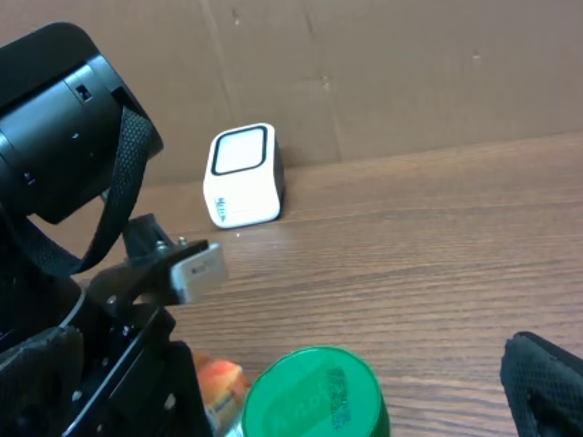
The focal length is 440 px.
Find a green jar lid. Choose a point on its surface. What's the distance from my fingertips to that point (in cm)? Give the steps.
Where the fingertips would meet: at (292, 352), depth ≈ 9.5 cm
Green jar lid: at (314, 396), depth ≈ 20.3 cm
Forward = object depth - fingertip depth = 20.3 - 9.5 = 10.8 cm
Right of the fingertips ≈ 1.0 cm
Down from the fingertips ≈ 6.1 cm
Distance = √(forward² + right² + down²) = √(10.8² + 1.0² + 6.1²) = 12.4 cm
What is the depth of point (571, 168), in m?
0.470
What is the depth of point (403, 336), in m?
0.326
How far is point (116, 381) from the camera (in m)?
0.178
